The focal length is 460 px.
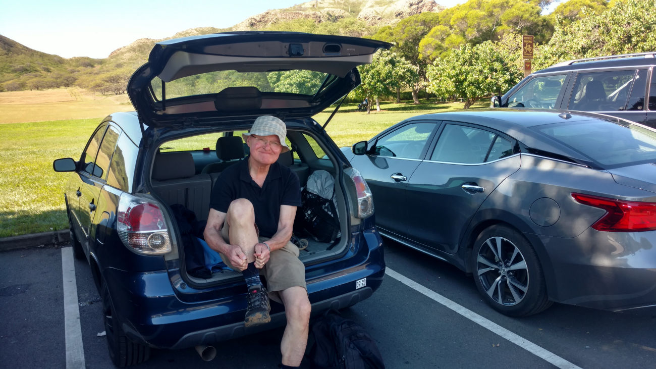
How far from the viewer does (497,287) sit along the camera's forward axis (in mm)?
3670

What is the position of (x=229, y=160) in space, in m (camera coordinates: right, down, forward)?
(-0.90, -0.22, 4.20)

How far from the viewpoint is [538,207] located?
3.23m

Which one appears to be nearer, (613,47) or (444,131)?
(444,131)

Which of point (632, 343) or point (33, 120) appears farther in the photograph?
point (33, 120)

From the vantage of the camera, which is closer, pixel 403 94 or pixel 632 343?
pixel 632 343

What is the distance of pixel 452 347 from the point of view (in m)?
3.20

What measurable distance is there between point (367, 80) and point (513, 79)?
44.6 feet

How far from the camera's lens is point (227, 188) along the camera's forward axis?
3.02 m

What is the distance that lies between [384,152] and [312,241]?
1.93m

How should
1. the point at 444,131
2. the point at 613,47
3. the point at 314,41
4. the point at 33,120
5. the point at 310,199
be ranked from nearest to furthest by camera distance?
1. the point at 314,41
2. the point at 310,199
3. the point at 444,131
4. the point at 613,47
5. the point at 33,120

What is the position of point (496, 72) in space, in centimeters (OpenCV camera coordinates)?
(1259, -832, 3447)

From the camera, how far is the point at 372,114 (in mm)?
39375

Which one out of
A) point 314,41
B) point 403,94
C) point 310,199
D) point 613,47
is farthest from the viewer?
point 403,94

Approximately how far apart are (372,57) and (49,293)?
3580 millimetres

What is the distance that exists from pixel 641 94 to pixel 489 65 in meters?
30.5

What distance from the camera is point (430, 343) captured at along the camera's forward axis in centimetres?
327

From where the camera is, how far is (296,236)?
364cm

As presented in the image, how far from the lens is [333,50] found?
2.93 m

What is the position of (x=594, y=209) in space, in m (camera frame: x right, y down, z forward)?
(1.69, 0.16, 2.94)

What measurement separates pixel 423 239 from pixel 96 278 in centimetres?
281

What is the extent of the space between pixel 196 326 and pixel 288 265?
2.06 feet

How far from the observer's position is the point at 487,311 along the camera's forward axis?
370cm
